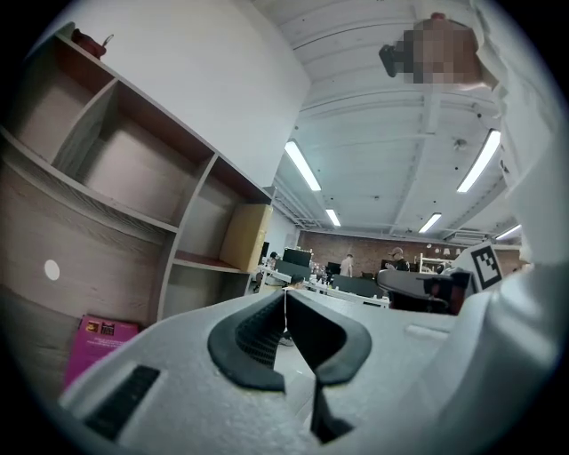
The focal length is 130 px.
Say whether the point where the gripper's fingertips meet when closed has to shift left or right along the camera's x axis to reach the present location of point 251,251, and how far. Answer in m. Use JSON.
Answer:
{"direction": "left", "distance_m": 0.111}

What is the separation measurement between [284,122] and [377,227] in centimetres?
466.9

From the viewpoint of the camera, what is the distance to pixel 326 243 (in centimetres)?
506.8

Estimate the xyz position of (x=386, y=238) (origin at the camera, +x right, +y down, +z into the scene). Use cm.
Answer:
(363.0, 47.7, 413.5)

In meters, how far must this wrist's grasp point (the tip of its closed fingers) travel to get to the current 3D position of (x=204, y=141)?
0.364

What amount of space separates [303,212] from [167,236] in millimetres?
4371

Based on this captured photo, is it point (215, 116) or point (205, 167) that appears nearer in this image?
point (205, 167)

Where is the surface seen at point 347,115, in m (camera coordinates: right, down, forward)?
(0.817, -1.438, 1.379)

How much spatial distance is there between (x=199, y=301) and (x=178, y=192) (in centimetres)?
37.8

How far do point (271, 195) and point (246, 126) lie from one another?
349 mm

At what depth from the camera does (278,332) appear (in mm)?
93

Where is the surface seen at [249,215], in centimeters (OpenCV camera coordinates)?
(-12.2, -3.4, 45.3)

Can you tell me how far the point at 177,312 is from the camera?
32.6cm

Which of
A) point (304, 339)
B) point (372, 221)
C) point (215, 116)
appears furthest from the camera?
point (372, 221)

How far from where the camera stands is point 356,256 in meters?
4.503

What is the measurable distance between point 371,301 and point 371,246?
3362 millimetres

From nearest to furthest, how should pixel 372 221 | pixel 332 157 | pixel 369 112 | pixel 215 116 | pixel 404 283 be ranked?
pixel 404 283 < pixel 215 116 < pixel 369 112 < pixel 332 157 < pixel 372 221

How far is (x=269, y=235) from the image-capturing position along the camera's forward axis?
4.600 meters

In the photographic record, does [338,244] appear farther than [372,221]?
Yes

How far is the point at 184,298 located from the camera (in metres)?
0.352

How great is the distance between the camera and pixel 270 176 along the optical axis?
67.5cm

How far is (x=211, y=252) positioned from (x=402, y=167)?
2.876 m

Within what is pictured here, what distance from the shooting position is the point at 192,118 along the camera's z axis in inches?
12.57

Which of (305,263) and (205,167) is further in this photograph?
(305,263)

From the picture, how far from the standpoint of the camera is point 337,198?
3.393 meters

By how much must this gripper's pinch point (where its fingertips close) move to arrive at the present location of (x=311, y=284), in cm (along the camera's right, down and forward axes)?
(44.4, 95.6, 202.8)

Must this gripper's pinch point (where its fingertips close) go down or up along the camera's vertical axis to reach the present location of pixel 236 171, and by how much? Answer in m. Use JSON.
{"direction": "up", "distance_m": 0.210}
